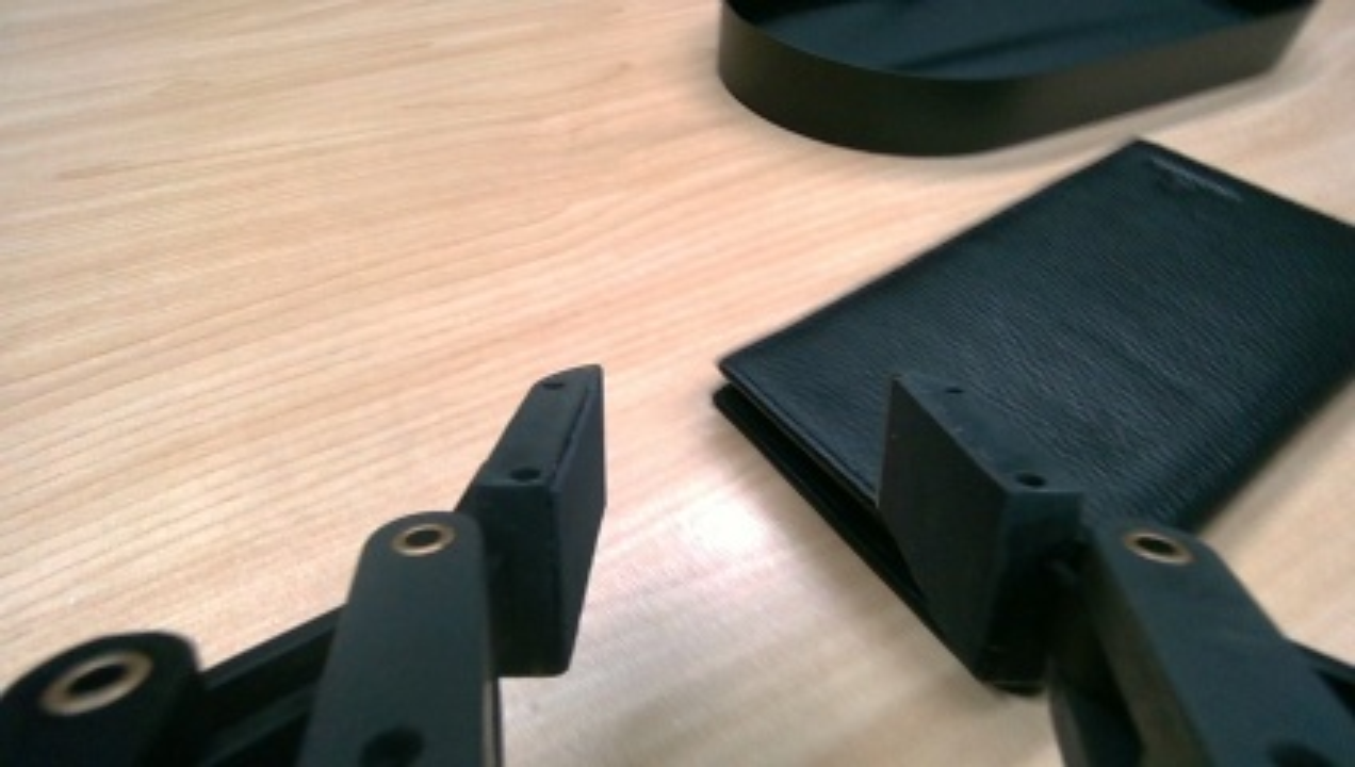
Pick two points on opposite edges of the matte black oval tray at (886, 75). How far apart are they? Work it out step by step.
True size ≈ 22.8 cm
Opposite edges: (723, 76), (1238, 76)
Apparent size = 1238 - 723 = 515 px
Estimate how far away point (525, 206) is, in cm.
23.2
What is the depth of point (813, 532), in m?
0.153
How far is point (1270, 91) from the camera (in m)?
0.306
